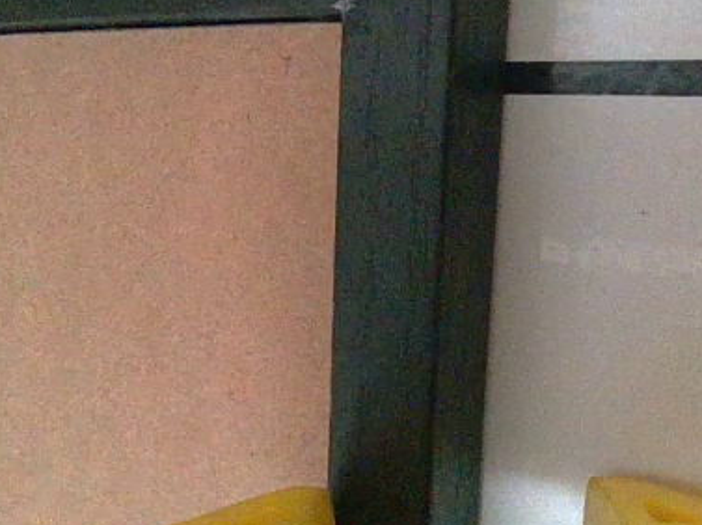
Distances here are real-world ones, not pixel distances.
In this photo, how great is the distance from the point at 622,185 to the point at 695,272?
13mm

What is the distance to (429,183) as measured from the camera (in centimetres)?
7.9

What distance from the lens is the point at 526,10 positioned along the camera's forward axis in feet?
0.289

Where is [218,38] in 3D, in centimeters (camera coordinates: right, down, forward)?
(-1.8, -3.1, 10.3)

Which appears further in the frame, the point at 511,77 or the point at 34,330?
the point at 34,330

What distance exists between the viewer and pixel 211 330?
0.115m

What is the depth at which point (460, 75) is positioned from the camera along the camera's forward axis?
0.078m

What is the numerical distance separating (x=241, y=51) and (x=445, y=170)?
0.039 meters

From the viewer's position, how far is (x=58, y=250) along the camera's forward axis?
0.443 feet

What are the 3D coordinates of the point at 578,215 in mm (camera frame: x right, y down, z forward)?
(28, -6, 87)

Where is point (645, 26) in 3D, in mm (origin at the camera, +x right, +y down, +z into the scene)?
(34, -27, 80)

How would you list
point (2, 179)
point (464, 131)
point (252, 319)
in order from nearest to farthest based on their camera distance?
point (464, 131) → point (252, 319) → point (2, 179)

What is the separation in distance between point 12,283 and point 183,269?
0.156ft

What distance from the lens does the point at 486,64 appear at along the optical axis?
8.4 cm

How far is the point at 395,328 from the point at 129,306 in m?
0.059

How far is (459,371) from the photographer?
0.087 m

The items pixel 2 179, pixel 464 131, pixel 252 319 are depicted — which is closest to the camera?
pixel 464 131

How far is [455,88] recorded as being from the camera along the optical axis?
3.03 inches

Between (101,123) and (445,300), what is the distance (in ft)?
0.230

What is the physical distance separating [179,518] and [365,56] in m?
0.083

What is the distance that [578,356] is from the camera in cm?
9.0

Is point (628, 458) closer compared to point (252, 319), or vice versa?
point (628, 458)
